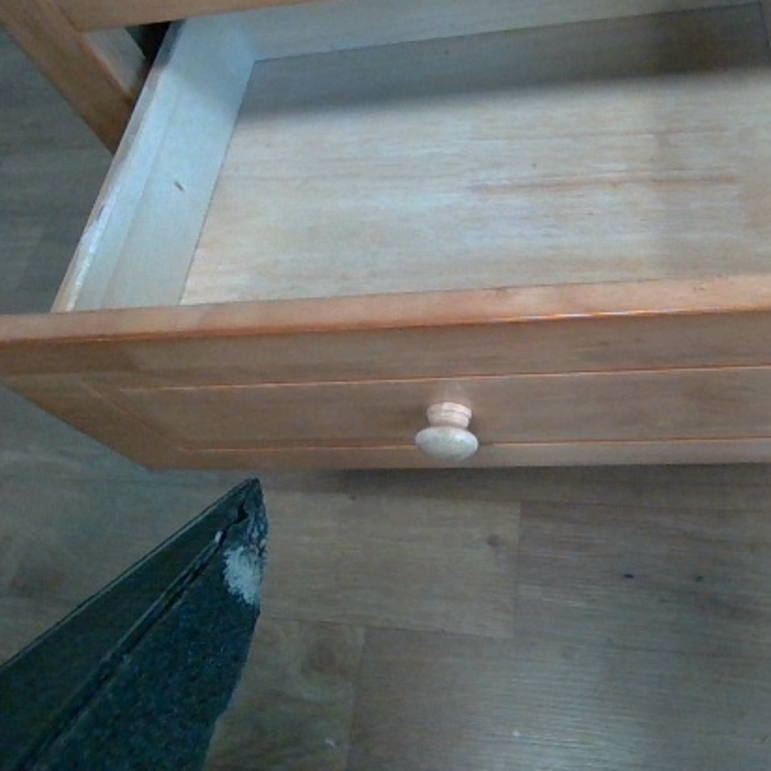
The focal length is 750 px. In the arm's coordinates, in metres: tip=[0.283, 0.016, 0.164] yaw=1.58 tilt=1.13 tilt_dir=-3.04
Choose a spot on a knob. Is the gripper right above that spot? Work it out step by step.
Knob: at (446, 438)
Spot straight below the gripper: (642, 769)
Offset right in the picture ≈ -0.058 m
Offset up in the picture ≈ 0.090 m
Picture right, in the arm's axes = (cos(yaw), sin(yaw)) = (cos(1.58), sin(1.58)) = (-0.009, 1.000)
Picture up, in the arm's axes = (-sin(yaw), cos(yaw)) = (-1.000, -0.009)
Move = offset right × picture right + offset up × picture up = -0.058 × (-0.009, 1.000) + 0.090 × (-1.000, -0.009) = (-0.089, -0.059) m
Goal = tip + move = (0.283, 0.016) + (-0.089, -0.059) = (0.194, -0.043) m
Distance to move = √((-0.089)² + (-0.059)²) = 0.107 m
Lined up (within 0.02 m)? 0.107 ≥ 0.02, so no
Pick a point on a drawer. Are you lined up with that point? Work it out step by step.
Drawer: at (571, 208)
Spot straight below the gripper: (642, 769)
Offset right in the picture ≈ -0.006 m
Offset up in the picture ≈ 0.236 m
Picture right, in the arm's axes = (cos(yaw), sin(yaw)) = (cos(1.58), sin(1.58)) = (-0.009, 1.000)
Picture up, in the arm's axes = (-sin(yaw), cos(yaw)) = (-1.000, -0.009)
Move = offset right × picture right + offset up × picture up = -0.006 × (-0.009, 1.000) + 0.236 × (-1.000, -0.009) = (-0.236, -0.008) m
Goal = tip + move = (0.283, 0.016) + (-0.236, -0.008) = (0.047, 0.008) m
Distance to move = √((-0.236)² + (-0.008)²) = 0.236 m
Lined up (within 0.02 m)? 0.236 ≥ 0.02, so no
